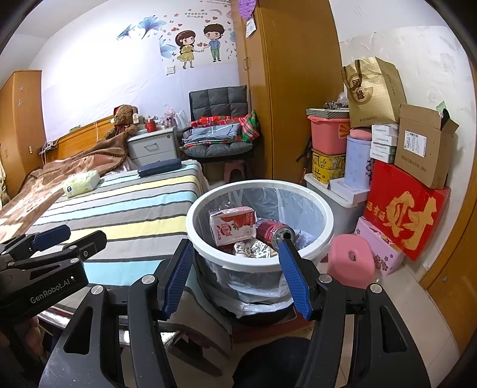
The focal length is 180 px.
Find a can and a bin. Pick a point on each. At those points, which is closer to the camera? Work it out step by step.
Can: pixel (270, 232), depth ≈ 28.9 cm
Bin: pixel (246, 286), depth ≈ 22.6 cm
Comparison: 22.6 < 28.9
Closer: bin
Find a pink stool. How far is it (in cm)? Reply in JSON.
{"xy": [350, 255], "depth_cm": 58.2}
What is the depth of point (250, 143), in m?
1.078
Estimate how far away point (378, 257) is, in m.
0.628
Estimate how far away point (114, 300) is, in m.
0.061
